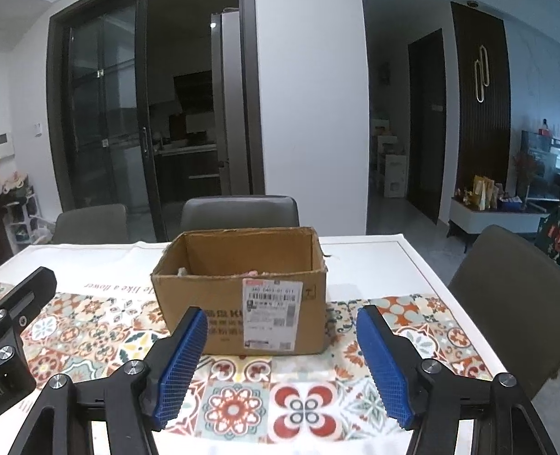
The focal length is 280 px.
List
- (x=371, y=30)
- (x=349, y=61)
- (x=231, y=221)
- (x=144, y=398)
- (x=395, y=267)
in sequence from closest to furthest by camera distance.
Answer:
1. (x=144, y=398)
2. (x=395, y=267)
3. (x=231, y=221)
4. (x=349, y=61)
5. (x=371, y=30)

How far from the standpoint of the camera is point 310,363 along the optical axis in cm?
37.7

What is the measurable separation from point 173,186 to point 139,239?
5.809 ft

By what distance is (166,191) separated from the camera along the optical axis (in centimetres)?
350.6

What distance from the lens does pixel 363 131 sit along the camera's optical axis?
4.675 feet

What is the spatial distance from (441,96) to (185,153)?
9.943ft

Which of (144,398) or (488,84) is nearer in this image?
(144,398)

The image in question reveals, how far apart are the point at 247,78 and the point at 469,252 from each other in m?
1.325

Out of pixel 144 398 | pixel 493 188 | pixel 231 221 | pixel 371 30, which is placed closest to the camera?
pixel 144 398

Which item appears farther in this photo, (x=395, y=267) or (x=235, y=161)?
(x=235, y=161)

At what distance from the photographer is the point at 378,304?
495mm

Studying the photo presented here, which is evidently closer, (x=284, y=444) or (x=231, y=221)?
(x=284, y=444)

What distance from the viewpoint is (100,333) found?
1.407 feet

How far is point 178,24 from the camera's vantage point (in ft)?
7.781

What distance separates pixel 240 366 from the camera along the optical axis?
1.233 feet

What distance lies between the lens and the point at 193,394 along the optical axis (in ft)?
1.067

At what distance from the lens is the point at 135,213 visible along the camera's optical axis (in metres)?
1.797

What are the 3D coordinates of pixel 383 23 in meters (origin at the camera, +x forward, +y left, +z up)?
(2.665, -1.281, 2.554)

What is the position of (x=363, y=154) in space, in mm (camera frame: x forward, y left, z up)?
(1471, -458, 401)

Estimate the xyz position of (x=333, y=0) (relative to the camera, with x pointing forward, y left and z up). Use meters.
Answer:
(1.148, -0.286, 1.234)

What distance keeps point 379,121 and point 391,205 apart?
1.279m

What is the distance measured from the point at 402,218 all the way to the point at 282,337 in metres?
2.861

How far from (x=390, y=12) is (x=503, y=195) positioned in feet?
7.572
